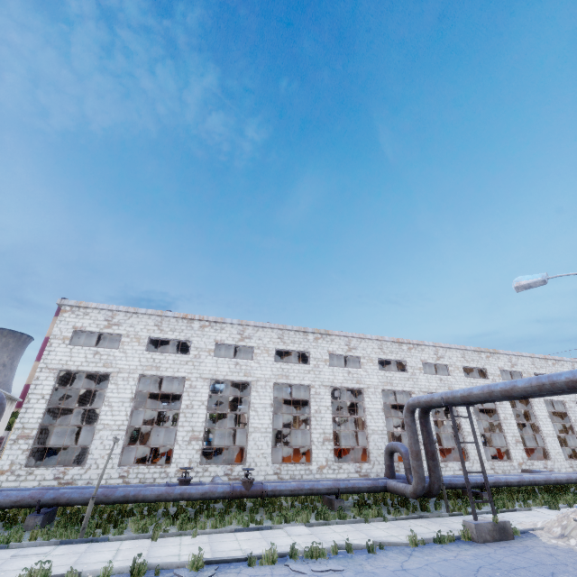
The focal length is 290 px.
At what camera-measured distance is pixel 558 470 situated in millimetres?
25047

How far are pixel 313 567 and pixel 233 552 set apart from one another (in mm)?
2839

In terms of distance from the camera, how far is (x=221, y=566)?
8508mm

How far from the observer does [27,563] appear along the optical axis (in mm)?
8586

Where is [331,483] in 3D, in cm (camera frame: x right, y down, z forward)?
(228, 1038, 1534)

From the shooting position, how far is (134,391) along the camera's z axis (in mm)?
18250

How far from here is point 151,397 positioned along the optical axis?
1314 inches

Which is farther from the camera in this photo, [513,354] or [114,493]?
[513,354]

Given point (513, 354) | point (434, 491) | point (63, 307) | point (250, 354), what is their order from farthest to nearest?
1. point (513, 354)
2. point (250, 354)
3. point (63, 307)
4. point (434, 491)

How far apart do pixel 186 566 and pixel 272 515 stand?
5974mm

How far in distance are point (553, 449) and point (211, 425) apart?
226 feet

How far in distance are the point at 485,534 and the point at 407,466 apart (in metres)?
5.35

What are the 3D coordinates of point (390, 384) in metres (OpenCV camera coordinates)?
(8.45, 7.93, 23.83)

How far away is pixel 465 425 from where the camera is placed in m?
24.3

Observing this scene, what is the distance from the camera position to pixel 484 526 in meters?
10.9

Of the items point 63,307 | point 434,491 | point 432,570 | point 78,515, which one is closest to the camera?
point 432,570

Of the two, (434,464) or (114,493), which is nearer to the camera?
(114,493)

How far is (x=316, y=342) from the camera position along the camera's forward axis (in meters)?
23.5

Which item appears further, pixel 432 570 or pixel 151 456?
pixel 151 456

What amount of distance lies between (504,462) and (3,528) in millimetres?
32083

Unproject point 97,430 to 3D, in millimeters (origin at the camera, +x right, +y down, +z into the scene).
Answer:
(-11153, 8306, 16875)

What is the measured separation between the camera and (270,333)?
74.4 ft

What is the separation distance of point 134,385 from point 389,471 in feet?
54.7
